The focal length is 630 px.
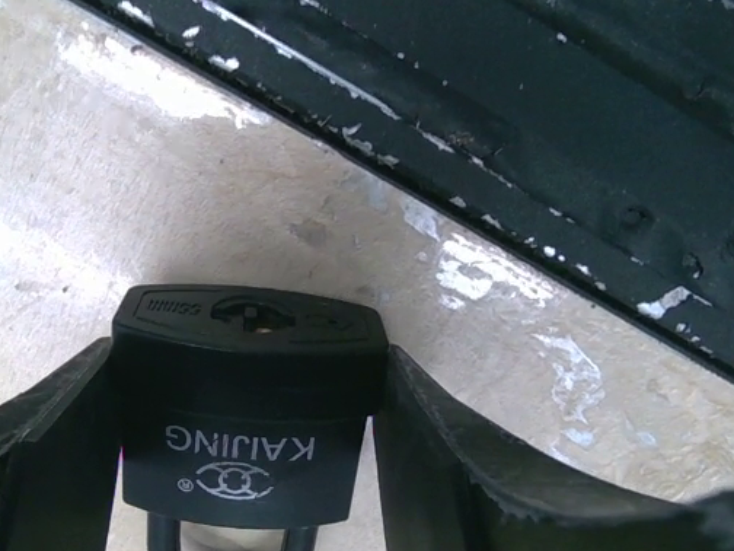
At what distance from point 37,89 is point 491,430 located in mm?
115

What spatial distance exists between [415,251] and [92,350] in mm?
74

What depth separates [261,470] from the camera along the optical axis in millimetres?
128

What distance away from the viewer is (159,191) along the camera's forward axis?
5.40 inches

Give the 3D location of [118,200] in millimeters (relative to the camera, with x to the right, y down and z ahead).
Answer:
(-57, -17, 137)

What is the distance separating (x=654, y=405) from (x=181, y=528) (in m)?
0.125

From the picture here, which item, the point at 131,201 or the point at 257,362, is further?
the point at 131,201

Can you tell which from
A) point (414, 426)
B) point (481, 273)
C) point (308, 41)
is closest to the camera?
point (414, 426)

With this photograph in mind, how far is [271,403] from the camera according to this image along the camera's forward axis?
0.122 metres

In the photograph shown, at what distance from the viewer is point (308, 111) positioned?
13.1 cm

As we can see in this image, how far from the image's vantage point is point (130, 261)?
142mm

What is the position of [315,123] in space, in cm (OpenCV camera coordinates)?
(-1.1, -3.3, 13.4)

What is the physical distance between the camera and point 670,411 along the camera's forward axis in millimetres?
163

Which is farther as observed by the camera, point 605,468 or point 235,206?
point 605,468

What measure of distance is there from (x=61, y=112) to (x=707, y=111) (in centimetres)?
13.7

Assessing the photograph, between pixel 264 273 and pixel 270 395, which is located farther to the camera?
pixel 264 273

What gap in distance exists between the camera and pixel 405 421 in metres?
0.108

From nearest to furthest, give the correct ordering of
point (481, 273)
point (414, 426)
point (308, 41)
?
point (414, 426) → point (308, 41) → point (481, 273)

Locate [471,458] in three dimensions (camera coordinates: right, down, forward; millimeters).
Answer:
(13, 24, 85)

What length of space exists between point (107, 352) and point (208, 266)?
1.23 inches

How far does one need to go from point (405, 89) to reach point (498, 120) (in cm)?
2.1

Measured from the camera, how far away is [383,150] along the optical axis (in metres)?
0.135

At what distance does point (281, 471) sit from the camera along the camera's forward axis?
12.9 centimetres
